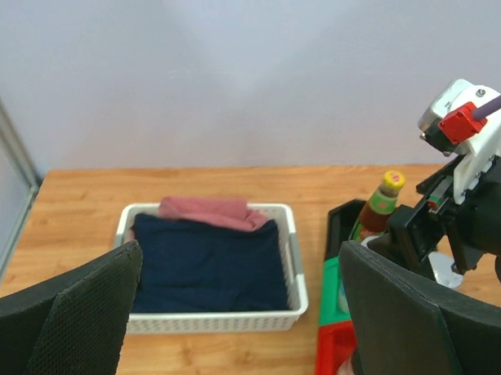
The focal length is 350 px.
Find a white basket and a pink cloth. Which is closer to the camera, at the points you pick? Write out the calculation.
White basket: pixel (231, 322), depth ~ 52.1 cm
Pink cloth: pixel (224, 212), depth ~ 61.8 cm
Depths: 52.1 < 61.8
Closer: white basket
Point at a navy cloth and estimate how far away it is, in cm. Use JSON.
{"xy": [212, 270], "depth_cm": 57.3}
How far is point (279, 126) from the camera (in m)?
0.749
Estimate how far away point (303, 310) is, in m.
0.503
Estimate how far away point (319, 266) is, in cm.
65.0
